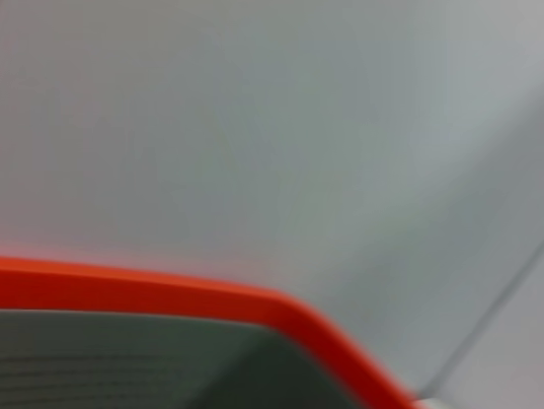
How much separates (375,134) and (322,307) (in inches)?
6.31

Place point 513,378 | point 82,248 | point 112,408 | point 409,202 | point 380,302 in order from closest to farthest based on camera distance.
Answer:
point 82,248, point 112,408, point 409,202, point 380,302, point 513,378

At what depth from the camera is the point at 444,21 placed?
384mm

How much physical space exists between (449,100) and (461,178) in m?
0.105

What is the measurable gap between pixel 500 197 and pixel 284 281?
28.2 cm

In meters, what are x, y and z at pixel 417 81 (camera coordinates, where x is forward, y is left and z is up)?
(0.402, -0.094, 0.079)

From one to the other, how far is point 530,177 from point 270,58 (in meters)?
0.414

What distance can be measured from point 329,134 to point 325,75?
4.3cm

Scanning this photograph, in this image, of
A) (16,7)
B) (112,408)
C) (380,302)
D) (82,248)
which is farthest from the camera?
(380,302)

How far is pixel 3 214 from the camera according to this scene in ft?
0.867

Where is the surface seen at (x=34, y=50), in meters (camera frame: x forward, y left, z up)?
(0.234, 0.088, 0.057)

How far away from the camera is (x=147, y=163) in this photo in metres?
0.298

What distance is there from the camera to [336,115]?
0.369 meters

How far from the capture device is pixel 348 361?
1.284 ft

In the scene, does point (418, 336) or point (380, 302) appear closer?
point (380, 302)

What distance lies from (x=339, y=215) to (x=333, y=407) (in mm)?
129

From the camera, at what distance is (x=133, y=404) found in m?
0.377

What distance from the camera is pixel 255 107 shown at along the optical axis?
323mm

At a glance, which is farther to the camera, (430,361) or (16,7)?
(430,361)

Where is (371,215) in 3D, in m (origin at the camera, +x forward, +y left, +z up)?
(0.463, -0.075, -0.008)

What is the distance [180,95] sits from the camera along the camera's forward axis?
0.288 meters

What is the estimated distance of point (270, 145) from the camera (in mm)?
346

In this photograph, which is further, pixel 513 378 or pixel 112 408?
pixel 513 378
